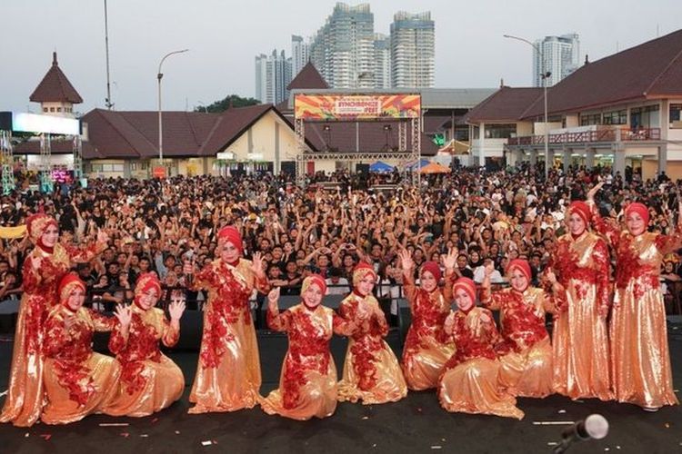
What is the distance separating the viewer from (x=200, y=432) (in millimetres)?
5770

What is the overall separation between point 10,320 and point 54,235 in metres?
3.92

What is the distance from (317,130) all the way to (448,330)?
40395mm

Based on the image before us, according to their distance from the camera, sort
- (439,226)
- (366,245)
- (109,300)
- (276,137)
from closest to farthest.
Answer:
(109,300), (366,245), (439,226), (276,137)

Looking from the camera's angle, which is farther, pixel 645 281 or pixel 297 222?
pixel 297 222

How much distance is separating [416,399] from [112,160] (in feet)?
119

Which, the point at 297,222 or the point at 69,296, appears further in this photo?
the point at 297,222

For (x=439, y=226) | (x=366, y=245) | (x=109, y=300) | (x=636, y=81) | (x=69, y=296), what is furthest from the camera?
(x=636, y=81)

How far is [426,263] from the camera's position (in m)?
6.82

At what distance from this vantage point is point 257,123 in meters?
43.0

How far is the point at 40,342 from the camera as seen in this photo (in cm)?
589

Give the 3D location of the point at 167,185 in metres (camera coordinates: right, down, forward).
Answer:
(-6.65, -1.59, 26.78)

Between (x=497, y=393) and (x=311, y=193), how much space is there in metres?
17.3

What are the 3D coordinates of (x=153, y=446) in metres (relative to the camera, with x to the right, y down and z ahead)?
(-1.48, 1.73, 5.50)

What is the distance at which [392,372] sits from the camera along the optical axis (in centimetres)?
654

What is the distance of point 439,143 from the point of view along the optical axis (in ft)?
182

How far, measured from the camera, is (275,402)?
6.21 metres

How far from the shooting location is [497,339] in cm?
641

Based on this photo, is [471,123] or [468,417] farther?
[471,123]

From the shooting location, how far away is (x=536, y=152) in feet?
138

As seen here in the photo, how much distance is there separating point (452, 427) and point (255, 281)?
2122 millimetres

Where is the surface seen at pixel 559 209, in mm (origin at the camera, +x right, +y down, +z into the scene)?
(5376, -436, 17156)

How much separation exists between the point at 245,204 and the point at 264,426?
11.9m
